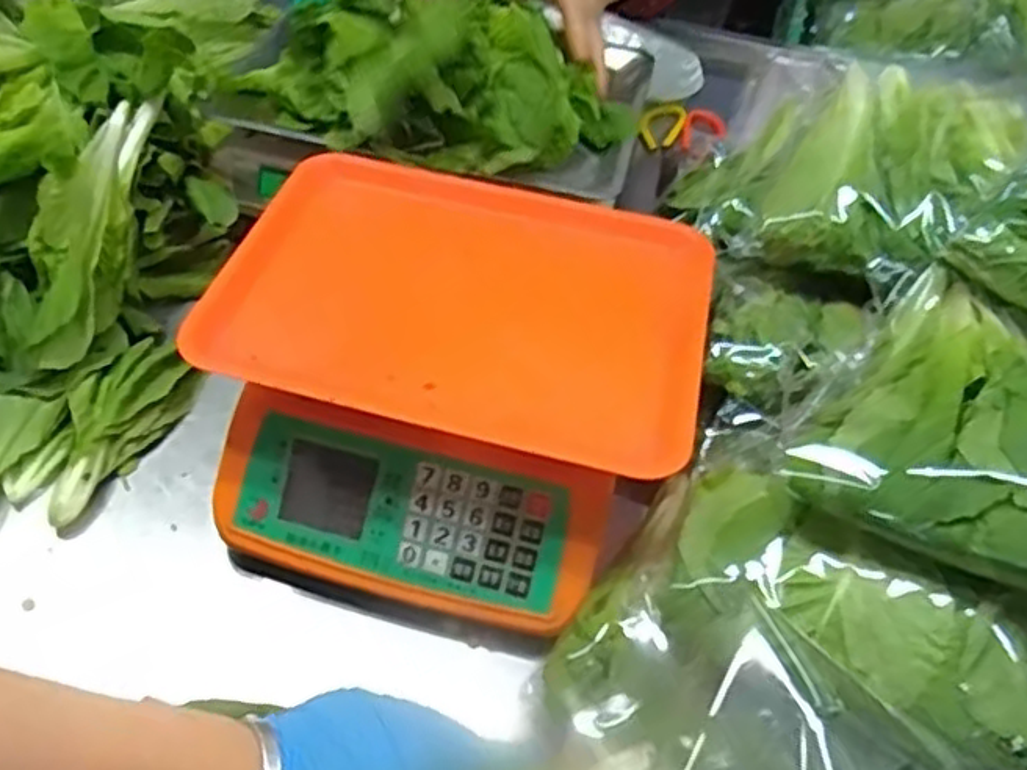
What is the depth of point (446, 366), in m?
0.531
